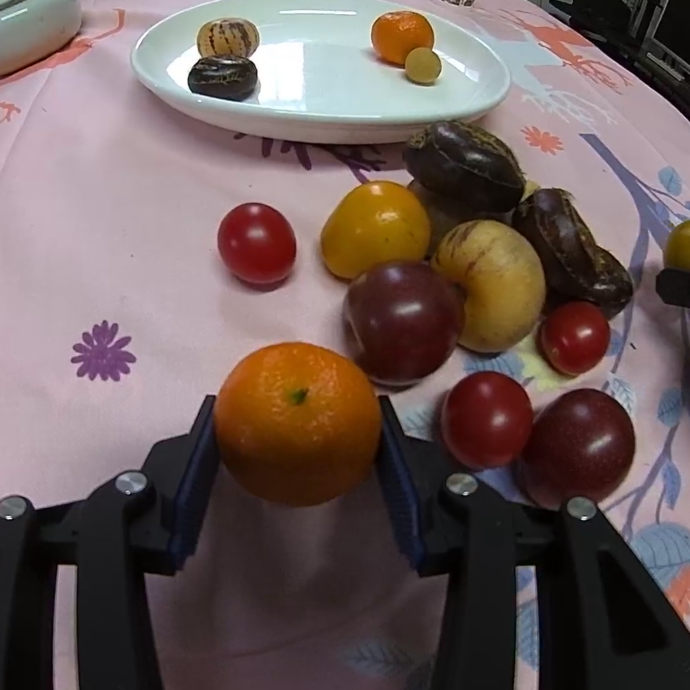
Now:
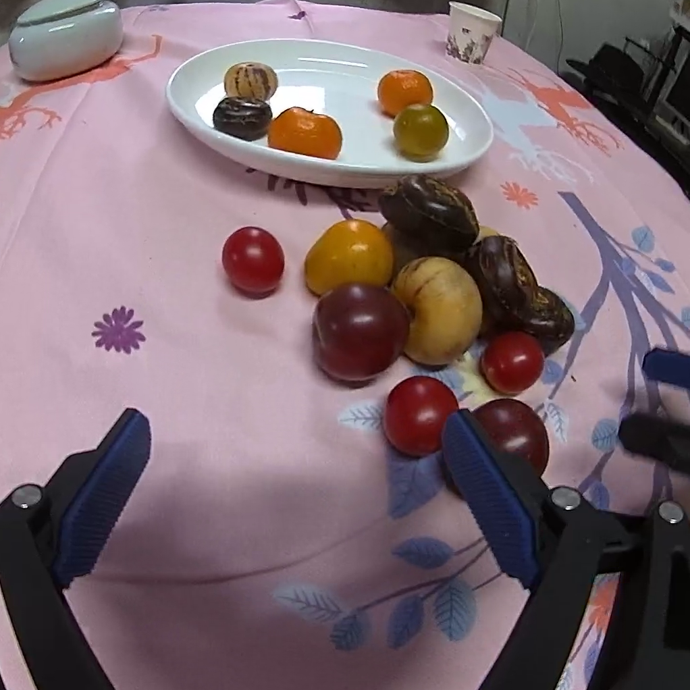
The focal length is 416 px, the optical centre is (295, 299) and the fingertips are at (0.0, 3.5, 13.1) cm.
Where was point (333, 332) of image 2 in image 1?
[373, 329]
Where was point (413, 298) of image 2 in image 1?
[464, 275]
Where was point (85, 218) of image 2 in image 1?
[51, 218]
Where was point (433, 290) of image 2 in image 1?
[491, 264]
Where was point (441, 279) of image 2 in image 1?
[499, 249]
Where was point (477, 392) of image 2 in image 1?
[539, 377]
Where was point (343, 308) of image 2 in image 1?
[384, 297]
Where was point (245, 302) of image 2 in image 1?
[252, 297]
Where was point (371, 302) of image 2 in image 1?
[416, 284]
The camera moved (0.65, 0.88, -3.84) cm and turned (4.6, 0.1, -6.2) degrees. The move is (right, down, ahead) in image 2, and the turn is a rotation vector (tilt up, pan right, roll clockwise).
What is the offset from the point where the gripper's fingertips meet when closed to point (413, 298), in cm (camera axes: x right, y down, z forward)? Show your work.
Match in image 1: (464, 275)
Lens distortion: too large to triangulate
Depth by eye ~ 16.6 cm
Right of the camera ~ 4.9 cm
Down from the camera ~ 0.0 cm
From the fingertips = (right, down, depth) - fingertips = (4.9, 0.0, 16.6) - (0.0, 3.5, 13.1) = (4.9, -3.5, 3.5) cm
If I closed now, would that point be between the fingertips? no
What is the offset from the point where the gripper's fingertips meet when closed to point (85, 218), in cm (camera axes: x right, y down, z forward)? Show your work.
Match in image 1: (51, 218)
Lens distortion: too large to triangulate
Depth by eye ~ 21.9 cm
Right of the camera ~ -12.3 cm
Down from the camera ~ -4.7 cm
From the fingertips = (right, down, depth) - fingertips = (-12.3, -4.7, 21.9) - (0.0, 3.5, 13.1) = (-12.3, -8.2, 8.8) cm
If I closed now, would that point be between the fingertips? no
